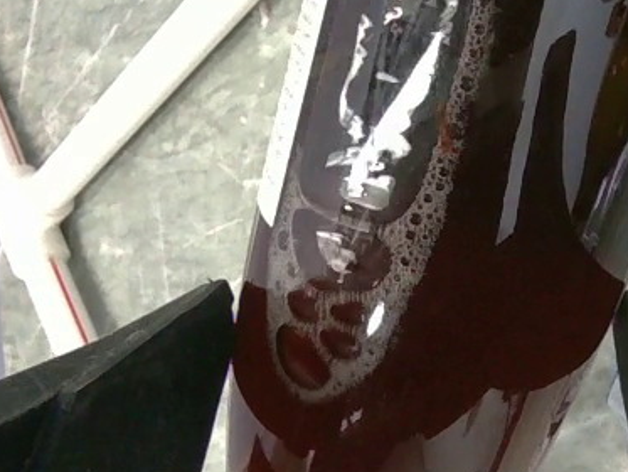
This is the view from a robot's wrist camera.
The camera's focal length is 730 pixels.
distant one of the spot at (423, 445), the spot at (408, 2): The spot at (423, 445)
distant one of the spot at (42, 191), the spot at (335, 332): The spot at (42, 191)
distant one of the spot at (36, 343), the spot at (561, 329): The spot at (36, 343)
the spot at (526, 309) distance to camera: 0.112 metres
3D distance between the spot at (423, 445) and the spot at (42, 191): 0.402 metres
